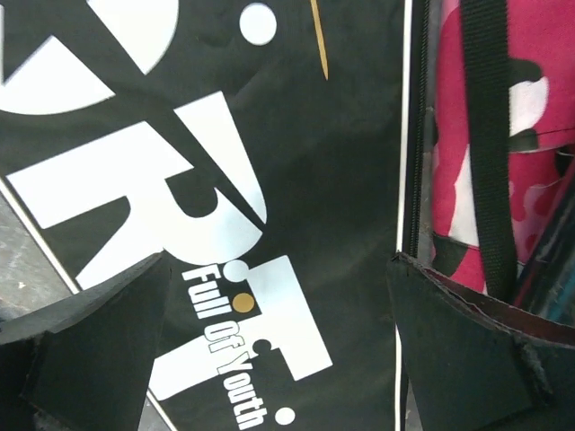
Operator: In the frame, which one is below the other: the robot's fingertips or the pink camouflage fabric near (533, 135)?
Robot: the robot's fingertips
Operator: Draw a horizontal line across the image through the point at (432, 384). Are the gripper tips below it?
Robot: no
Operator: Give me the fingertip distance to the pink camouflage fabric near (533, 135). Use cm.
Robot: 14
